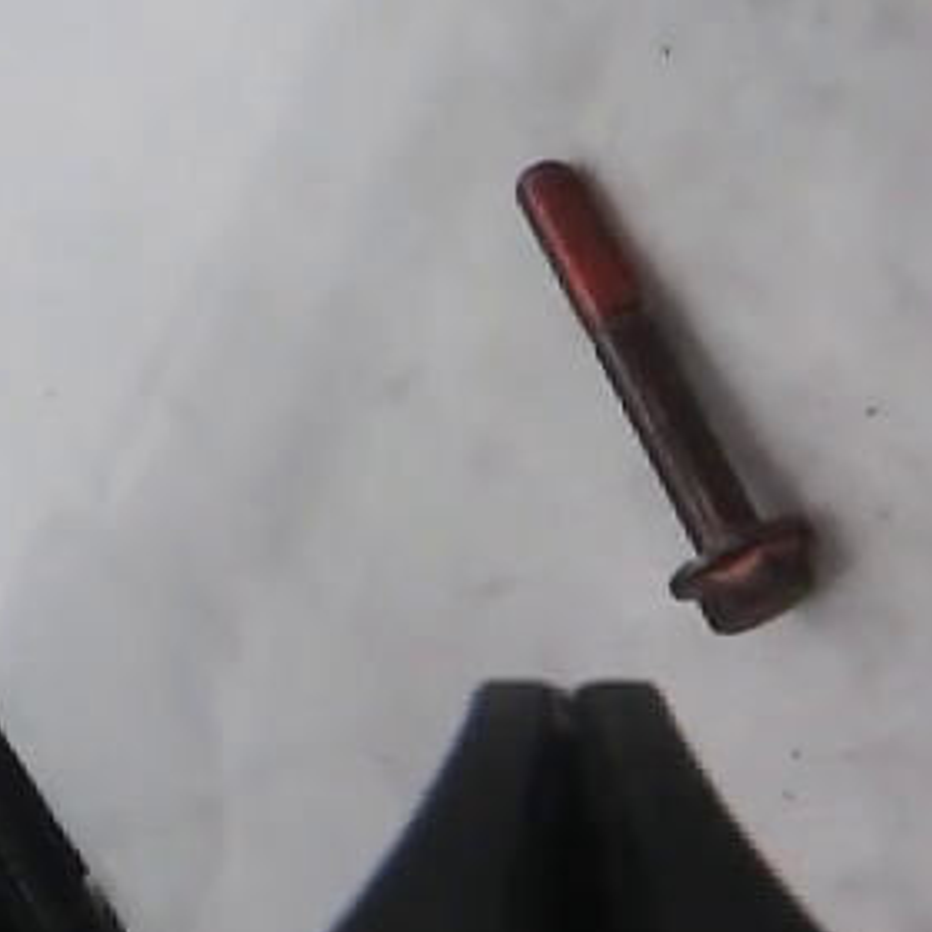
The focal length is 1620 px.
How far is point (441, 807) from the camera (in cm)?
9.5
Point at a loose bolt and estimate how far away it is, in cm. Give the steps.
Pixel: (660, 407)
Edge pixels: (526, 222), (777, 614)
Size in the image = √((777 - 526)² + (614 - 222)²) = 465 px
True size ≈ 6.9 cm
Depth = focal length × true size / size in the image = 1620 × 6.9 / 465 = 24.0 cm
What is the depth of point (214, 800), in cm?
36.2
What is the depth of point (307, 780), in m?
0.33
